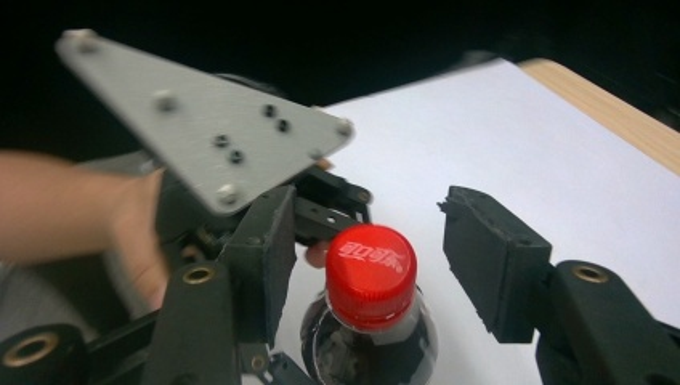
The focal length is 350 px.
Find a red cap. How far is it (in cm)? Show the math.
Pixel: (371, 267)
Edges: (371, 225), (371, 329)
Size in pixels = 329 − 225 = 104 px
Actual size ≈ 2.8 cm
Distance = focal length × actual size ÷ size in pixels = 350 × 2.8 ÷ 104 = 9.4 cm
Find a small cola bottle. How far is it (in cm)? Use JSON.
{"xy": [366, 332], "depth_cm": 10.1}
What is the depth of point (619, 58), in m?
1.255
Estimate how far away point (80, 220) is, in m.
0.239
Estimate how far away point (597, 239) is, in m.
0.333
